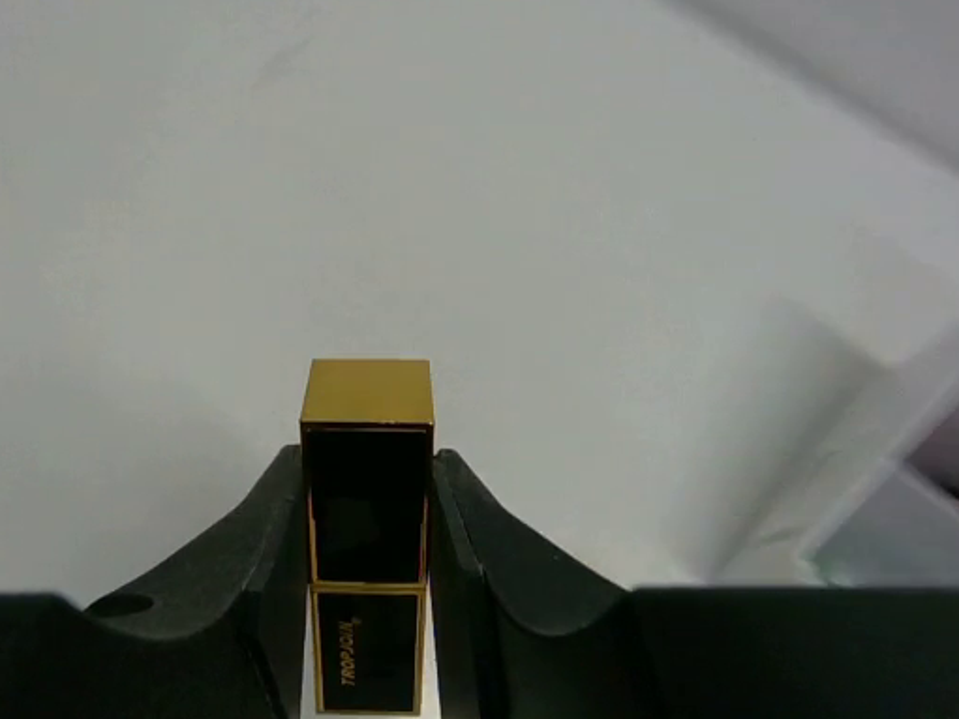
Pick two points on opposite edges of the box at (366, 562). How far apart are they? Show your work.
True size ≈ 7.2 cm
Opposite edges: (366, 361), (366, 712)
Size in the image = 712 - 361 = 351 px
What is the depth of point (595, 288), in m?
0.387
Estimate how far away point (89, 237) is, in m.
0.382
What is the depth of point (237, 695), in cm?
6.8
